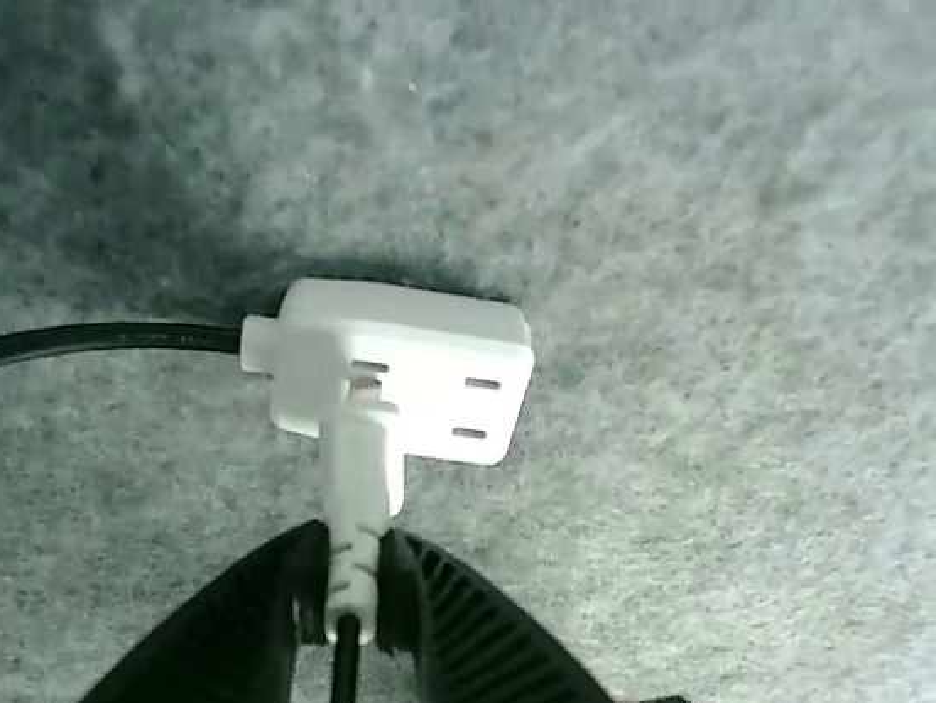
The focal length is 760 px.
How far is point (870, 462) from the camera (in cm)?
17.7
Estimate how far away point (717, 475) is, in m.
0.175
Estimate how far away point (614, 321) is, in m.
0.148
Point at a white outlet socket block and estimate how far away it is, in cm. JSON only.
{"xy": [450, 357], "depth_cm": 13.8}
